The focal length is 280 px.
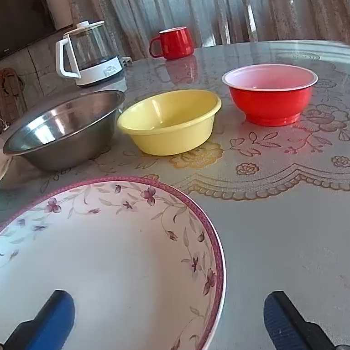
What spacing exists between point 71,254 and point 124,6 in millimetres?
1933

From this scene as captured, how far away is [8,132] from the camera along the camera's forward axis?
0.600 m

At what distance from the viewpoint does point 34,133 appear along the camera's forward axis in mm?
375

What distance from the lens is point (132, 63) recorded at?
84.0 centimetres

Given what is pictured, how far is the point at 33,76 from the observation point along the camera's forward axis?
2.041 meters

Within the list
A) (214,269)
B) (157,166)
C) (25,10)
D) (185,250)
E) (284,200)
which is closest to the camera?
(214,269)

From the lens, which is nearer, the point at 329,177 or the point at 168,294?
the point at 168,294

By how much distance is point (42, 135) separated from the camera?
1.239ft

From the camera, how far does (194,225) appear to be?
178mm

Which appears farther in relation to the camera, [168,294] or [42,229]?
[42,229]

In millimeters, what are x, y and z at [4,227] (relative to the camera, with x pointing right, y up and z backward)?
(-153, -42, -214)

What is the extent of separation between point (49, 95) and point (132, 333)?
0.827 meters

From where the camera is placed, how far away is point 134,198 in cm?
22.3

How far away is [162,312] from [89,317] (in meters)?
0.048

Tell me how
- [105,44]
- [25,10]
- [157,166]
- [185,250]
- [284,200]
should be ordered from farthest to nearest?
[25,10], [105,44], [157,166], [284,200], [185,250]

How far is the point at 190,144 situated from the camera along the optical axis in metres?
0.287

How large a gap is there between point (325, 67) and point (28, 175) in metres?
0.574

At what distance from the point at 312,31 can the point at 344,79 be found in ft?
4.633

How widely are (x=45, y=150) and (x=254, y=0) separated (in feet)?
5.922

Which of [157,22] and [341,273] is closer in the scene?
[341,273]

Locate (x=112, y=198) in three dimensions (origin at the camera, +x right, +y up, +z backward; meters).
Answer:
(-0.053, -0.019, -0.231)

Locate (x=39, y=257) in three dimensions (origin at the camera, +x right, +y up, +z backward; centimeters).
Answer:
(-11.2, -6.5, -20.4)

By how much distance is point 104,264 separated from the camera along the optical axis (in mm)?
187
